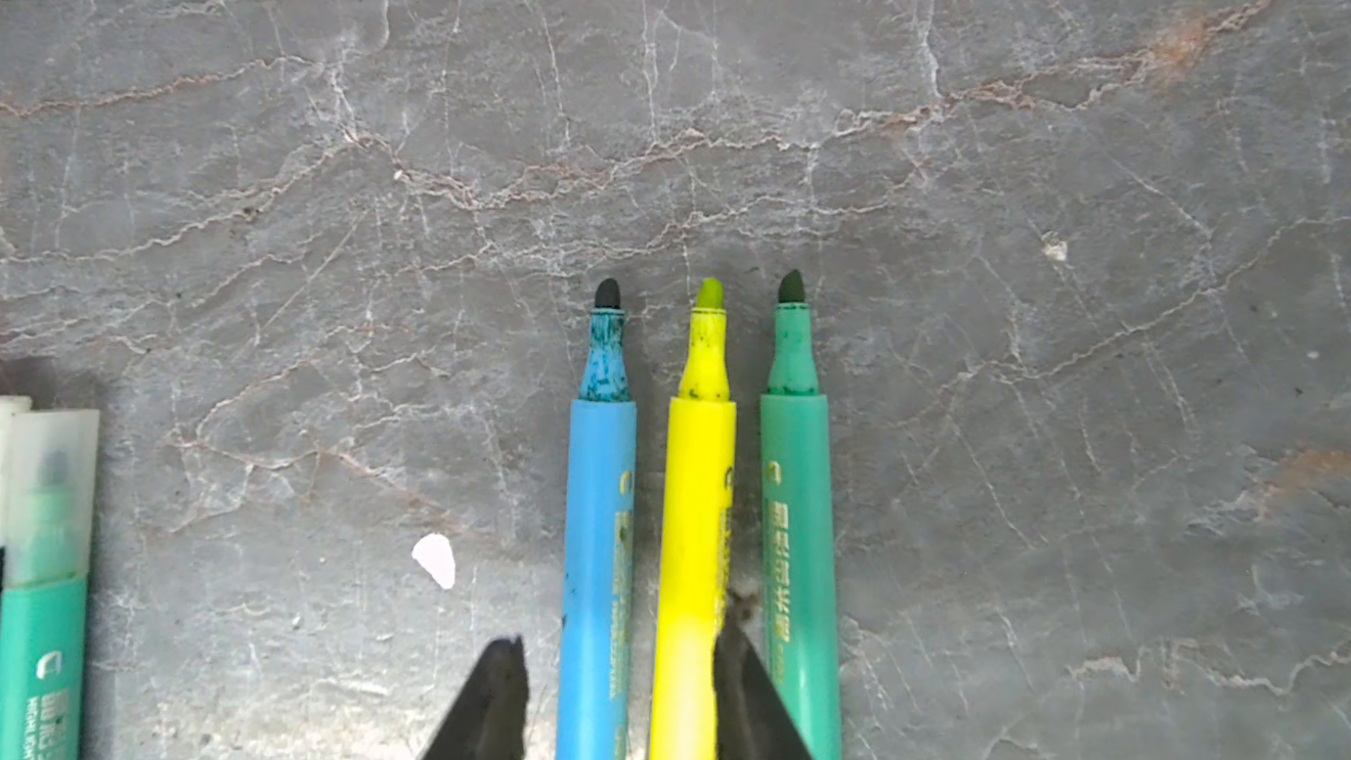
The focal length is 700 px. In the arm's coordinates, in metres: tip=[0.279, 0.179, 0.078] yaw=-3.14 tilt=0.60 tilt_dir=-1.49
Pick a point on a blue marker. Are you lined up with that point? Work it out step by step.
Blue marker: at (598, 598)
Spot straight below the gripper: (617, 573)
Error right in the picture ≈ -0.004 m
Error up in the picture ≈ -0.005 m
Picture right, in the arm's axes = (cos(yaw), sin(yaw)) = (cos(-3.14), sin(-3.14)) = (-1.000, -0.002)
Picture up, in the arm's axes = (-sin(yaw), cos(yaw)) = (0.002, -1.000)
Move = error right × picture right + error up × picture up = -0.004 × (-1.000, -0.002) + (-0.005) × (0.002, -1.000) = (0.004, 0.005) m
Target = tip + move = (0.279, 0.179) + (0.004, 0.005) = (0.283, 0.184) m
Distance to move = √(0.004² + 0.005²) = 0.006 m
Lined up (within 0.02 m)? 0.006 < 0.02, so yes
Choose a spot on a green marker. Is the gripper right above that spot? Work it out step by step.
Green marker: at (799, 504)
Spot straight below the gripper: (617, 573)
Error right in the picture ≈ 0.039 m
Error up in the picture ≈ 0.013 m
Picture right, in the arm's axes = (cos(yaw), sin(yaw)) = (cos(-3.14), sin(-3.14)) = (-1.000, -0.002)
Picture up, in the arm's axes = (-sin(yaw), cos(yaw)) = (0.002, -1.000)
Move = error right × picture right + error up × picture up = 0.039 × (-1.000, -0.002) + 0.013 × (0.002, -1.000) = (-0.039, -0.013) m
Target = tip + move = (0.279, 0.179) + (-0.039, -0.013) = (0.240, 0.166) m
Distance to move = √((-0.039)² + (-0.013)²) = 0.041 m
Lined up (within 0.02 m)? 0.041 ≥ 0.02, so no
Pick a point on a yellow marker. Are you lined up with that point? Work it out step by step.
Yellow marker: at (690, 598)
Spot straight below the gripper: (617, 573)
Error right in the picture ≈ 0.015 m
Error up in the picture ≈ -0.005 m
Picture right, in the arm's axes = (cos(yaw), sin(yaw)) = (cos(-3.14), sin(-3.14)) = (-1.000, -0.002)
Picture up, in the arm's axes = (-sin(yaw), cos(yaw)) = (0.002, -1.000)
Move = error right × picture right + error up × picture up = 0.015 × (-1.000, -0.002) + (-0.005) × (0.002, -1.000) = (-0.015, 0.005) m
Target = tip + move = (0.279, 0.179) + (-0.015, 0.005) = (0.264, 0.184) m
Distance to move = √((-0.015)² + 0.005²) = 0.016 m
Lined up (within 0.02 m)? 0.016 < 0.02, so yes
